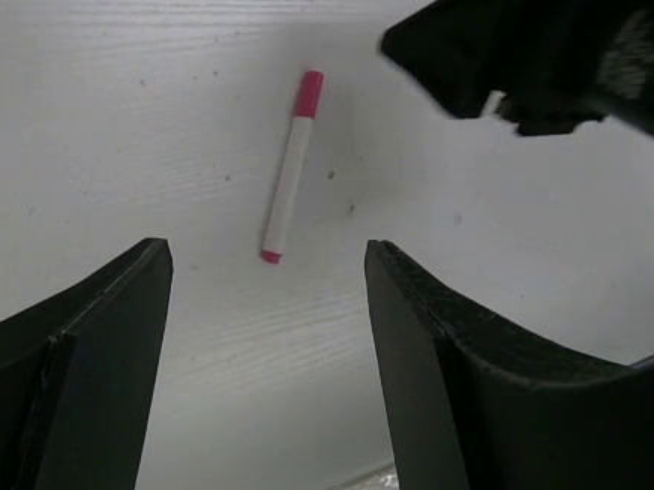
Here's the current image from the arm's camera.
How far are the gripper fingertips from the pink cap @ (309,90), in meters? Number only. 0.236
